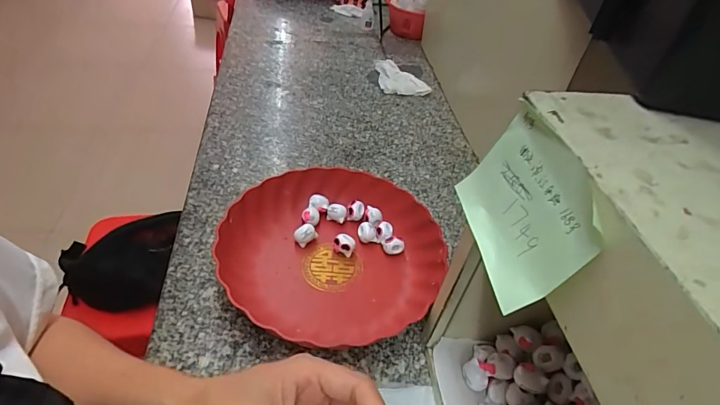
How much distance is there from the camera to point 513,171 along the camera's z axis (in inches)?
9.20

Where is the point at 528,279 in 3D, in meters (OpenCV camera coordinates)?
(0.083, 0.038, 0.204)

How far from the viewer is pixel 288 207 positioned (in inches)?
20.75

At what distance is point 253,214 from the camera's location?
1.642 ft

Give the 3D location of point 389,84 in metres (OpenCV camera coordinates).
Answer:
(0.060, -0.238, 0.835)

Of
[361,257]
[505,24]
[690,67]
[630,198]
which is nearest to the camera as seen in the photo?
[630,198]

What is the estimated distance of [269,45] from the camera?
0.959 m

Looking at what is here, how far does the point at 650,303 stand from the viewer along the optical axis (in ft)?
0.490

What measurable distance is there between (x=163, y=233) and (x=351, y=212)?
38.9 centimetres

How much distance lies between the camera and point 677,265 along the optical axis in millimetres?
144

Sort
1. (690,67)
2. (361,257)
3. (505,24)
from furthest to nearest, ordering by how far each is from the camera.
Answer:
(505,24) > (361,257) > (690,67)

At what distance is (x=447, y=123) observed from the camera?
76.3cm

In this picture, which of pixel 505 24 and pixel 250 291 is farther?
pixel 505 24

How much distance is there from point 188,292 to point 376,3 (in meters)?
1.078

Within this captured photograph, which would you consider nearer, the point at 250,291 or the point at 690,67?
the point at 690,67

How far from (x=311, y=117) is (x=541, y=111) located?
553mm

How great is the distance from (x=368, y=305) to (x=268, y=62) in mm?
639

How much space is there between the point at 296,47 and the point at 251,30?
0.432ft

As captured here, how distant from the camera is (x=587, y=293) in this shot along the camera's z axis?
0.587 ft

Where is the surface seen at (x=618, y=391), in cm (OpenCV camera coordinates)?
(10.3, 7.5, 16.4)

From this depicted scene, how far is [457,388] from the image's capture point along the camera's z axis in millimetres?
376

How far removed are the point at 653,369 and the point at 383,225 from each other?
372 millimetres

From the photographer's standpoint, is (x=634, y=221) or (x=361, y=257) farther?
(x=361, y=257)
